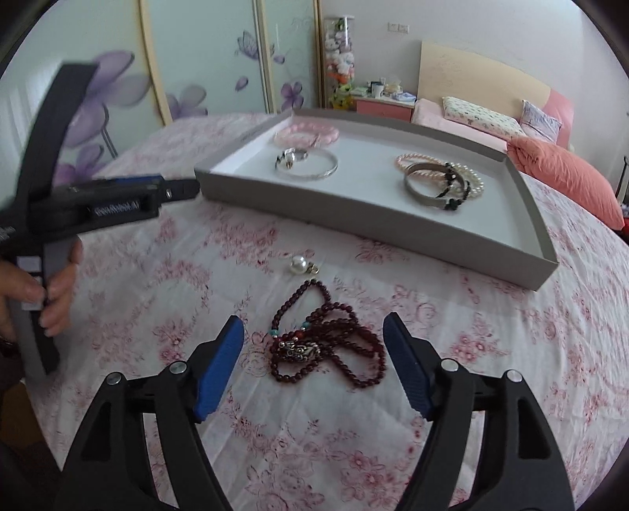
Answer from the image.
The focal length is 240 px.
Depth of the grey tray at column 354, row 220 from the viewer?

About 170 mm.

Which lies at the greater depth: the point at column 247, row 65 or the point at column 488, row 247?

The point at column 247, row 65.

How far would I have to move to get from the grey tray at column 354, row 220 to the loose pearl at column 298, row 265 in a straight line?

About 50 mm.

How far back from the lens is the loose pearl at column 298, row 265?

About 168 mm.

